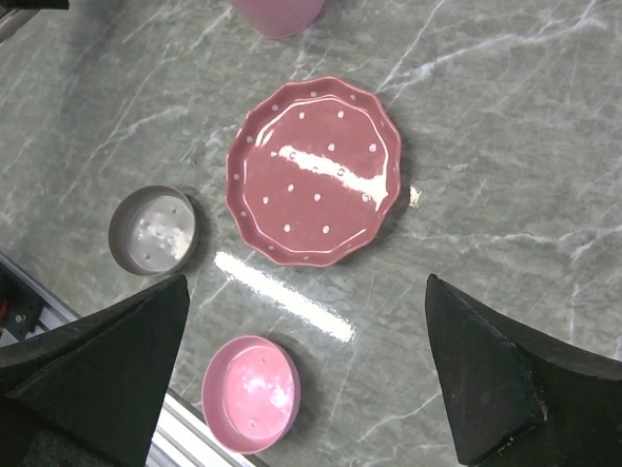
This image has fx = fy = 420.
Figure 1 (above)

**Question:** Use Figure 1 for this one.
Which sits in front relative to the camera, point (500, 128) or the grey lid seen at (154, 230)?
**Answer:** point (500, 128)

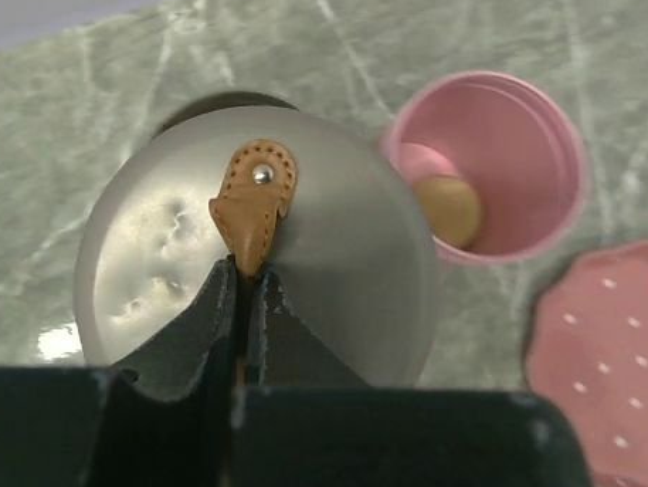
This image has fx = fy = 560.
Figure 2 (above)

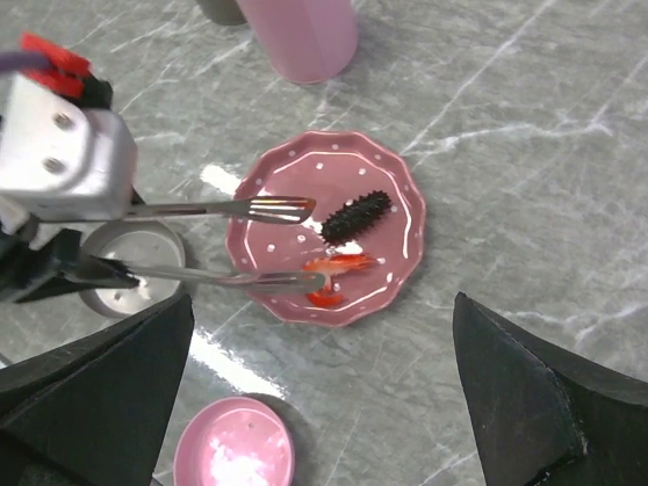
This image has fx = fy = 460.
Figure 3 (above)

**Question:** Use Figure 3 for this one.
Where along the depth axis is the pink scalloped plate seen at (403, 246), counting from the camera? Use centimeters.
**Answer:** 43.0 cm

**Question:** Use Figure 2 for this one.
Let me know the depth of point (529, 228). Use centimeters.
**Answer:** 33.9 cm

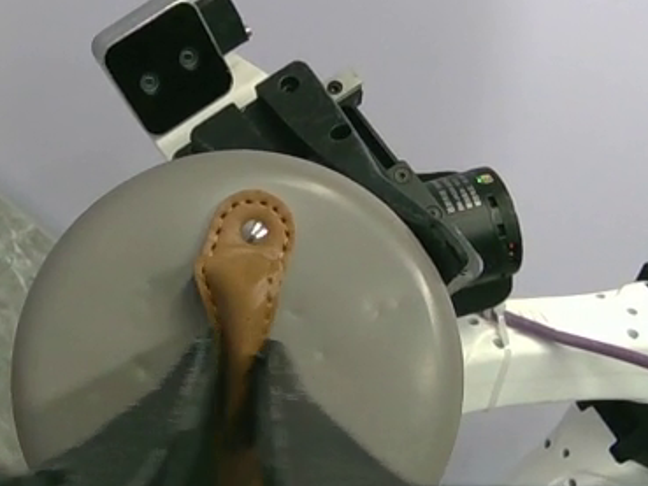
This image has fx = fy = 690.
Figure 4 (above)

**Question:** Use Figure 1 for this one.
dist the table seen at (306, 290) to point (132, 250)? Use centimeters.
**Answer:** 22.9 cm

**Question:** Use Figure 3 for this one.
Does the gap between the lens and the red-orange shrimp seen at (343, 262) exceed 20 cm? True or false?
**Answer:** true

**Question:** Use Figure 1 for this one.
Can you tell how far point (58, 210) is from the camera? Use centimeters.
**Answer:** 60.5 cm

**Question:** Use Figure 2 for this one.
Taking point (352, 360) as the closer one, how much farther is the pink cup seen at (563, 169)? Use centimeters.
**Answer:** 16.4 cm

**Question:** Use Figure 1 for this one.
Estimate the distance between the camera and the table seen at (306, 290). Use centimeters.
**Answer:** 43.2 cm

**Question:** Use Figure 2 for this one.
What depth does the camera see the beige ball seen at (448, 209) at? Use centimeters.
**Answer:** 40.9 cm

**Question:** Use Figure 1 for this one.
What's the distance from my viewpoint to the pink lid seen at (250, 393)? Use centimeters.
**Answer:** 43.7 cm

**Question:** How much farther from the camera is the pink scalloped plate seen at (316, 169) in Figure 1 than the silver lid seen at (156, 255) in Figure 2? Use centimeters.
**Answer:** 27.9 cm

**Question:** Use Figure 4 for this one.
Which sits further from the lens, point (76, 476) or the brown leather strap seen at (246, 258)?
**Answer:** the brown leather strap seen at (246, 258)

